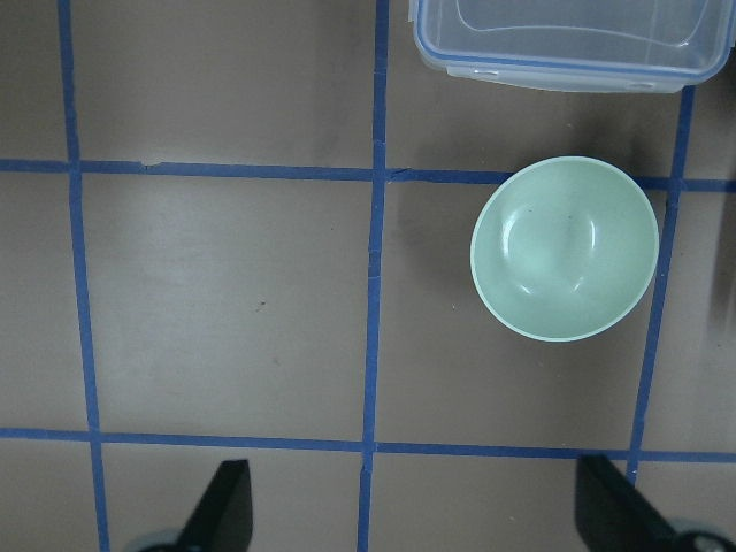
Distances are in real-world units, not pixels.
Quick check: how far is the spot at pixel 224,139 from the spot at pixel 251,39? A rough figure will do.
about 8 centimeters
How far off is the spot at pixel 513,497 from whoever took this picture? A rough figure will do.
about 49 centimeters
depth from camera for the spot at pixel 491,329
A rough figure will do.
about 46 centimeters
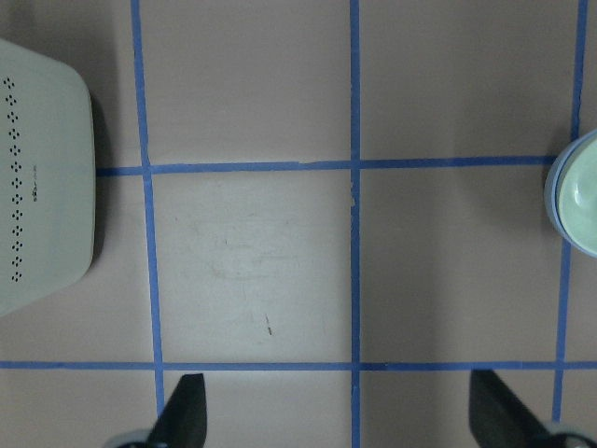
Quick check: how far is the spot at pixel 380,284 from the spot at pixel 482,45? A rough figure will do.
about 29 centimeters
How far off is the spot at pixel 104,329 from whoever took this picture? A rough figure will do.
about 53 centimeters
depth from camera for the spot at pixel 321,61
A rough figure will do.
about 48 centimeters
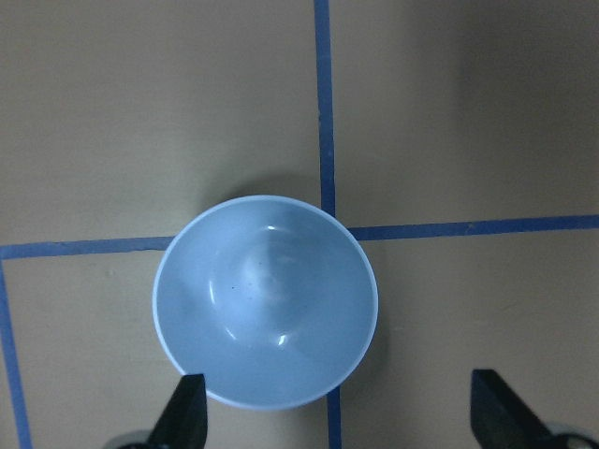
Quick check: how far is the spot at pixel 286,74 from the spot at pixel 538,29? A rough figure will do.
about 17 centimeters
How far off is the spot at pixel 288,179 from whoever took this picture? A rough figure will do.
about 30 centimeters
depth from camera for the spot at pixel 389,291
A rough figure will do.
about 32 centimeters
